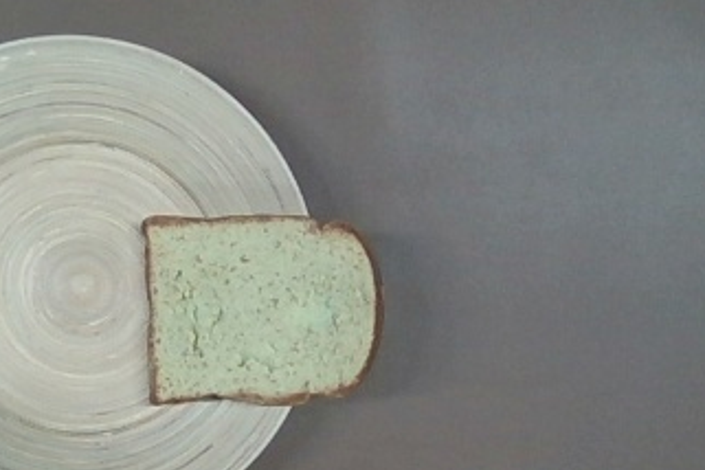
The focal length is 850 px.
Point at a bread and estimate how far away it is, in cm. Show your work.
Location: (266, 304)
Edges: (150, 309), (381, 309)
Size in pixels = 381 − 150 = 231 px
Real size ≈ 14.1 cm
Depth = focal length × real size / size in pixels = 850 × 14.1 / 231 = 51.9 cm
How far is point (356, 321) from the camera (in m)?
0.48
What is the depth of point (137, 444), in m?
0.54
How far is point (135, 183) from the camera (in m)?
0.53
